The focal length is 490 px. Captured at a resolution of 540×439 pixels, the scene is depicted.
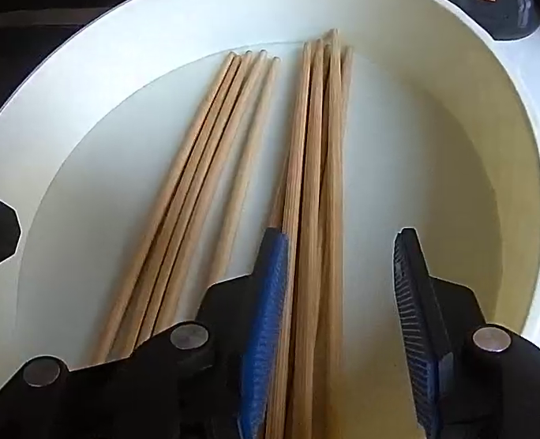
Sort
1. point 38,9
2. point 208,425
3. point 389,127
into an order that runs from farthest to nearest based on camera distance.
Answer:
point 38,9
point 389,127
point 208,425

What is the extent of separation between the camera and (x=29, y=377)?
2.92 inches

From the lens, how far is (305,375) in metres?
0.188

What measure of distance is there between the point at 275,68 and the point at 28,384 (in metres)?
0.233

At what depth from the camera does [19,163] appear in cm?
26.8

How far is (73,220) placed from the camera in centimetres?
27.1

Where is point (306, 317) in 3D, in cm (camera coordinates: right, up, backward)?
(1.4, -4.1, -19.8)

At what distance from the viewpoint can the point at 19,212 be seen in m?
0.272

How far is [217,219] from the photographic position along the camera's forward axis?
0.787 feet

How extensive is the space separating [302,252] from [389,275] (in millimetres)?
39

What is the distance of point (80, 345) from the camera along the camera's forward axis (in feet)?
0.759

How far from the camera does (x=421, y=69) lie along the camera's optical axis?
22.8 cm

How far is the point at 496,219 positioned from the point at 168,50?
0.713 ft

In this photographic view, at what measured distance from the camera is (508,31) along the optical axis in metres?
0.257

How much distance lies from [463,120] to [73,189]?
226 millimetres

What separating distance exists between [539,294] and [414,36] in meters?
0.146

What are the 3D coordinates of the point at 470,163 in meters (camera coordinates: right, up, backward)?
(0.092, 0.025, -0.211)

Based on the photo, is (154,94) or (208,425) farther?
(154,94)

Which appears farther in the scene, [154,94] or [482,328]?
[154,94]

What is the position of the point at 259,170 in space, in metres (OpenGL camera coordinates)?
(-0.005, 0.024, -0.246)

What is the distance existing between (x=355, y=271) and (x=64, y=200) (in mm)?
181

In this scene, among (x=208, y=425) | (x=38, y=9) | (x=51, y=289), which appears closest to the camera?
(x=208, y=425)

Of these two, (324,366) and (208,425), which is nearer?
(208,425)
